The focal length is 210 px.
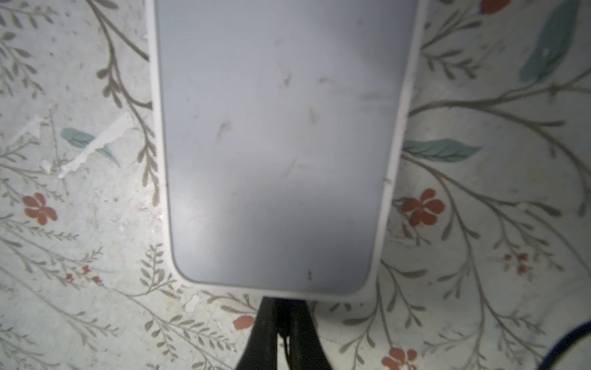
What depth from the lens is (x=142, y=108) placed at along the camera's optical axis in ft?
0.26

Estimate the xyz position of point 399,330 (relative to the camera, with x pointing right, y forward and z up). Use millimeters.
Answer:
(54, 98, -67)

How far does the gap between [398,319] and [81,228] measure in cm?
14.9

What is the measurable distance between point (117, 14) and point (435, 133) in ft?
0.40

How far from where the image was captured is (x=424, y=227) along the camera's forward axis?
8.6 centimetres

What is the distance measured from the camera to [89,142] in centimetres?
8.3

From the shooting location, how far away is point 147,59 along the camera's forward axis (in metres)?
0.07

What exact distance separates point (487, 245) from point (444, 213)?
0.02 meters

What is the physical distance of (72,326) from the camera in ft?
0.34

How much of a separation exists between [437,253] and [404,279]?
0.058 ft

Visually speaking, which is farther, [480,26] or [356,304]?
[356,304]

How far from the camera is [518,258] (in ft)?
0.29

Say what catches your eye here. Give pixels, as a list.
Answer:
- switch [281, 144]

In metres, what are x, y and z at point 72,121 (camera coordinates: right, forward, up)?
(-0.083, 0.081, 0.022)

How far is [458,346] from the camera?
0.10 m

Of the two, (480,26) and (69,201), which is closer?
(480,26)

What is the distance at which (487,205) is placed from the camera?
0.271 ft

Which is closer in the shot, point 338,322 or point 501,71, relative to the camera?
point 501,71
